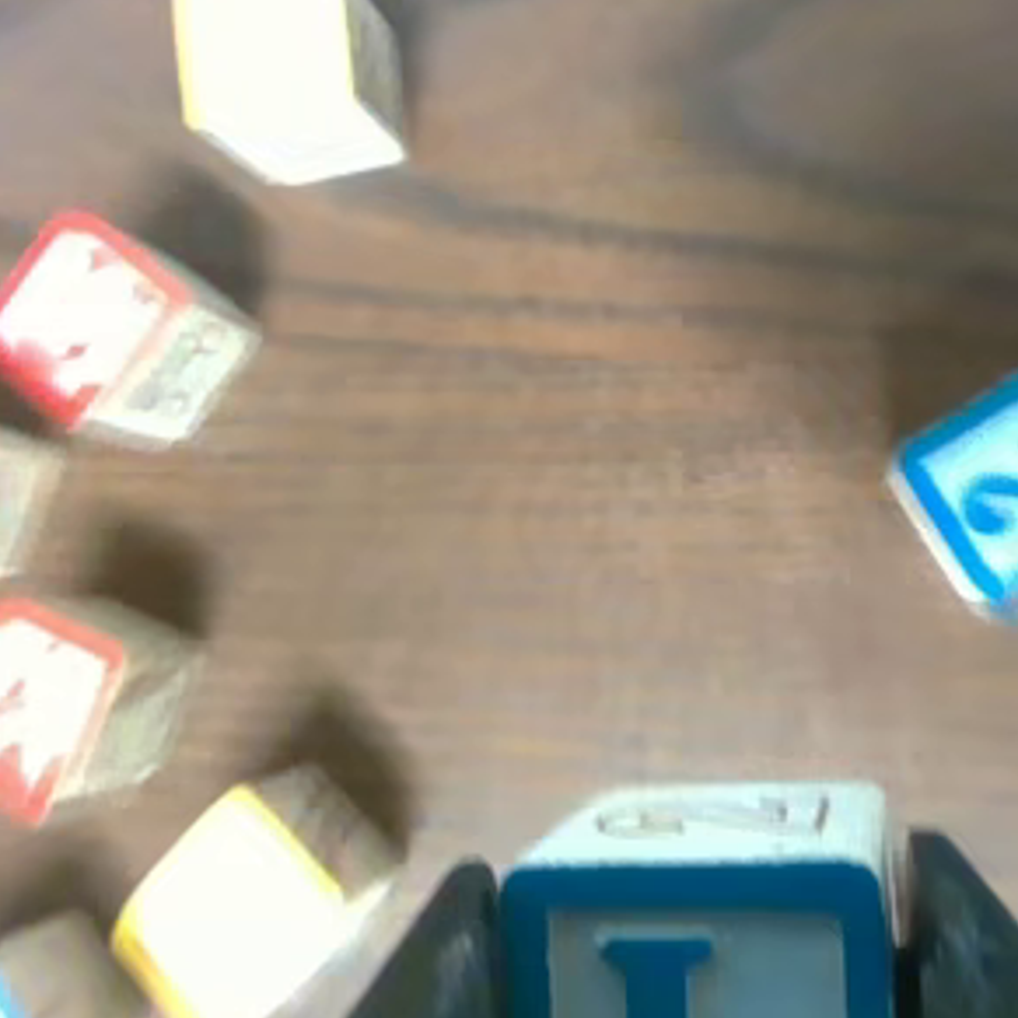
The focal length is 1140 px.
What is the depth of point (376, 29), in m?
0.230
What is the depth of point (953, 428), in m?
0.188
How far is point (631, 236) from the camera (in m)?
0.231
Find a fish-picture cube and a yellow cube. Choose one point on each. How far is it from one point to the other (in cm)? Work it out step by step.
Fish-picture cube: pixel (694, 911), depth: about 7.6 cm
Yellow cube: pixel (288, 64), depth: about 21.2 cm
Offset in the image plane: about 13.5 cm
Depth offset = 21.2 - 7.6 = 13.6 cm
Total distance = sqrt(offset in the image plane^2 + depth offset^2) = sqrt(13.5^2 + 13.6^2) = 19.2 cm
